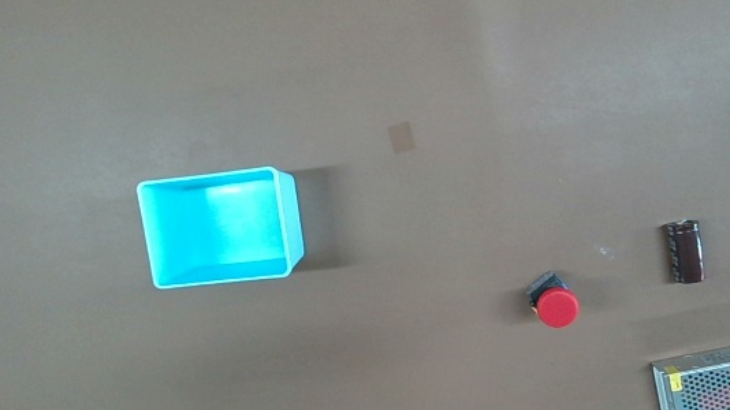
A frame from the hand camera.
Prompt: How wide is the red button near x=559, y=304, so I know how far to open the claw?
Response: 1.6 inches.

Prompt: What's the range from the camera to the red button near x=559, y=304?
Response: 19.5 inches.

